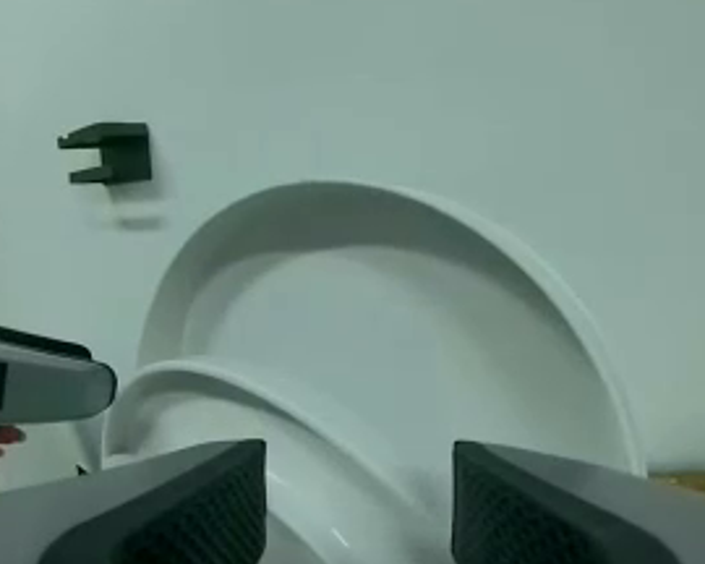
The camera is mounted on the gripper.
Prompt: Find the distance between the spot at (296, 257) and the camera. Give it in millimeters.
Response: Approximately 238 mm

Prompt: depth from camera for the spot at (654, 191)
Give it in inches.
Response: Approximately 12.2 in

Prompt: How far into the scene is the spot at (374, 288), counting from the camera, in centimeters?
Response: Approximately 21.2 cm

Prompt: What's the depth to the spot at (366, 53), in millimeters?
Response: Approximately 402 mm

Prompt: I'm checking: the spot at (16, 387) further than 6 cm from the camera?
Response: Yes

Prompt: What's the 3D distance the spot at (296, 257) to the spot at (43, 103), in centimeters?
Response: Approximately 98.2 cm

